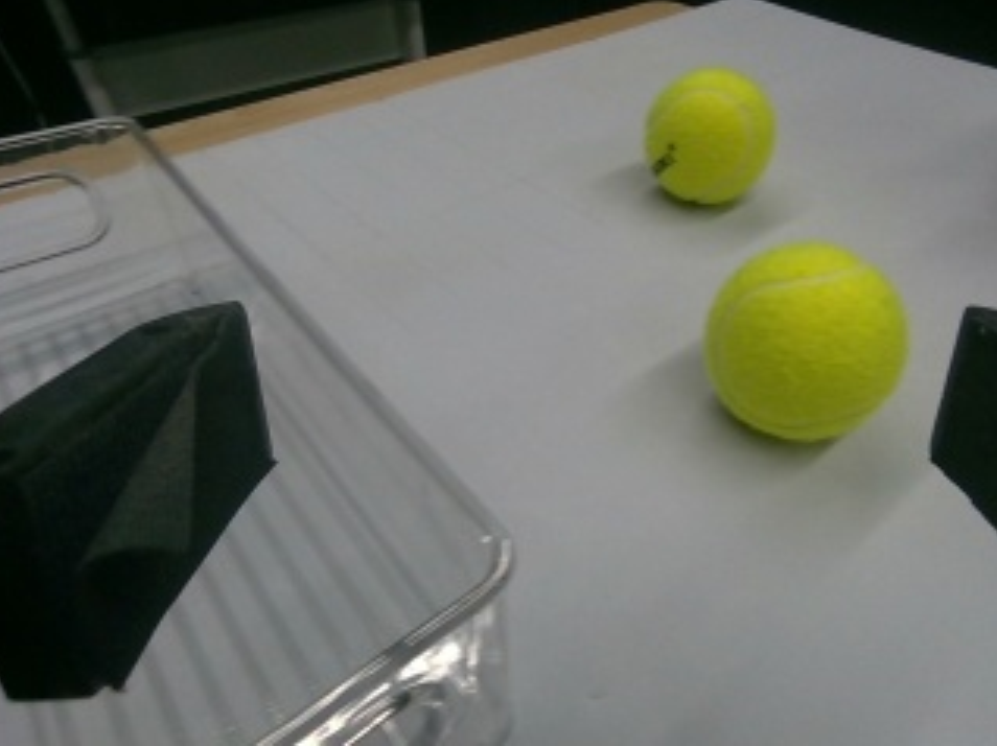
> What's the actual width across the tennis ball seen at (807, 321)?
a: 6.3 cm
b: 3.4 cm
a: 6.3 cm
